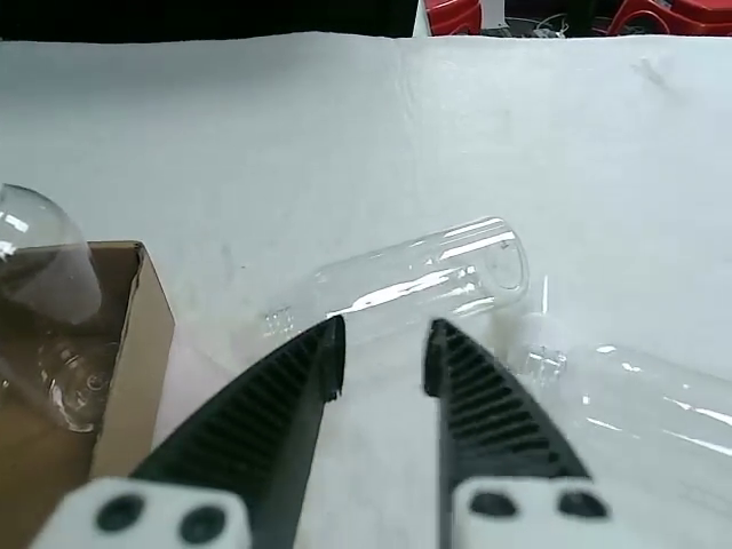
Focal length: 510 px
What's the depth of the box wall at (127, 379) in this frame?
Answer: Somewhere near 169 mm.
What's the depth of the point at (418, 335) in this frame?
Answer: Somewhere near 229 mm.
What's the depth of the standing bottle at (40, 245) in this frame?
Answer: Somewhere near 142 mm.
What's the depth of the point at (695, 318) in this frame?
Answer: Somewhere near 239 mm.
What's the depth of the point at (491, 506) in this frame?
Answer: Somewhere near 73 mm.
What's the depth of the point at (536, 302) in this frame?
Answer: Somewhere near 242 mm.
